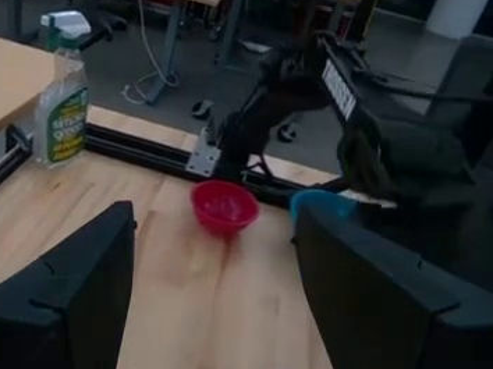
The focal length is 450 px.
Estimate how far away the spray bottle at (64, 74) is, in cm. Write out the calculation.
True size: about 27.4 cm
Edge pixels: (57, 164), (69, 11)
Size in pixels = sqrt((69 - 57)^2 + (164 - 11)^2) = 153 px
Depth = focal length * true size / size in pixels = 450 * 27.4 / 153 = 80.6 cm
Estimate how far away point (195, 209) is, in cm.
73.7
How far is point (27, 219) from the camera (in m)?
0.69
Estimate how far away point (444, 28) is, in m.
5.19
